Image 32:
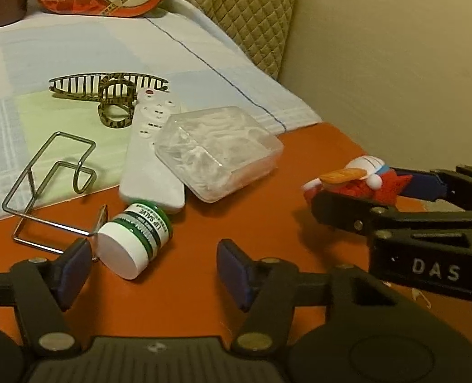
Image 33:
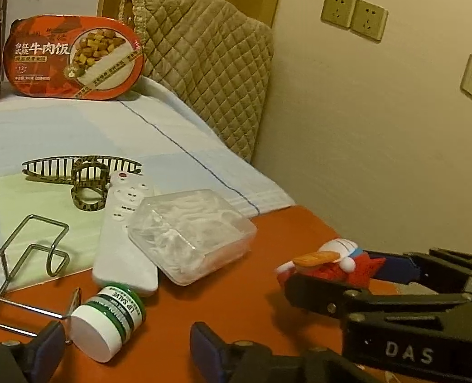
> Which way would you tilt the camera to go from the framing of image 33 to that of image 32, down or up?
Down
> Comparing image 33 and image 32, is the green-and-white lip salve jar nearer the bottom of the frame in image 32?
No
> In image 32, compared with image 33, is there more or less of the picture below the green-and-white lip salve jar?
More
